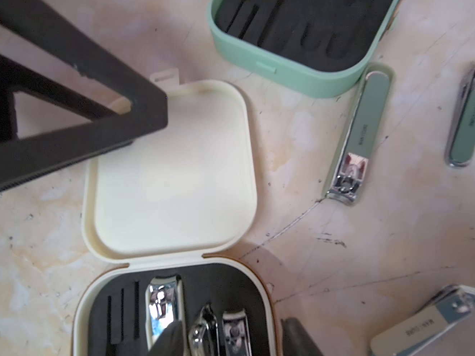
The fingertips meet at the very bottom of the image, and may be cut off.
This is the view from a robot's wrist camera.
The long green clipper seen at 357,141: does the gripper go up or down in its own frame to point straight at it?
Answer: Up.
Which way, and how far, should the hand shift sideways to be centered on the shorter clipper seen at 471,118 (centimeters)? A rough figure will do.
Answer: Right by 14 centimeters.
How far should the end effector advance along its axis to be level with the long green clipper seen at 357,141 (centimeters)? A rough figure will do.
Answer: 8 centimeters.
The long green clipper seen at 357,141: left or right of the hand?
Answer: Right.
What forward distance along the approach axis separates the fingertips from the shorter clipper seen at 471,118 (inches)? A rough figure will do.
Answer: 3 inches.
